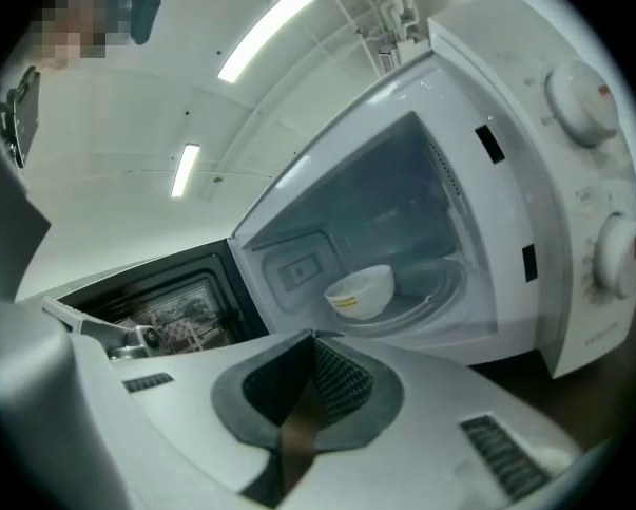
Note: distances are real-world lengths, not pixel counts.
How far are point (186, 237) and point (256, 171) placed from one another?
234.6cm

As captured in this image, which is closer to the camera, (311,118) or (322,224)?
(322,224)

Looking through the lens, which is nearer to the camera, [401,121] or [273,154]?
[401,121]

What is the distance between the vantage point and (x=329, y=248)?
17.46 inches

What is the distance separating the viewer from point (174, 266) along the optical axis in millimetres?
188

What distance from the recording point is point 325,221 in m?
0.40

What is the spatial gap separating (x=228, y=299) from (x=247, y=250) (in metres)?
0.09

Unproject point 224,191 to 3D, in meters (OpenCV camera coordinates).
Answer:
(-2.473, -1.671, 3.669)

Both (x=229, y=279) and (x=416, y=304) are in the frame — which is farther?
(x=229, y=279)

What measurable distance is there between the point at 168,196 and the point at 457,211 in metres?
4.74

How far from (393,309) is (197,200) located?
4.72m

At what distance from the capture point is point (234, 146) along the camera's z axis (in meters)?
2.50

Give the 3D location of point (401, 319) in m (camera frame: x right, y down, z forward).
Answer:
(0.097, 0.075, 0.167)

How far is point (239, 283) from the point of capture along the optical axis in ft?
0.81

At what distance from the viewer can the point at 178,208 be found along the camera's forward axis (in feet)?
9.84

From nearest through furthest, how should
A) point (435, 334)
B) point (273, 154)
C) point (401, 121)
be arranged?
1. point (401, 121)
2. point (435, 334)
3. point (273, 154)

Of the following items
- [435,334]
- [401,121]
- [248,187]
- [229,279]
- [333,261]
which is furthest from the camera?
[248,187]

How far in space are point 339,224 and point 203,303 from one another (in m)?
0.36

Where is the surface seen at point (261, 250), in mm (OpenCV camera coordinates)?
(-102, -7, 277)

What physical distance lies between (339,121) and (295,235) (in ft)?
0.87

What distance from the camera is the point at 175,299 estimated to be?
0.607ft

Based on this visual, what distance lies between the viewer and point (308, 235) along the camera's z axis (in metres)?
0.39

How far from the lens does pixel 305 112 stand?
7.965 feet
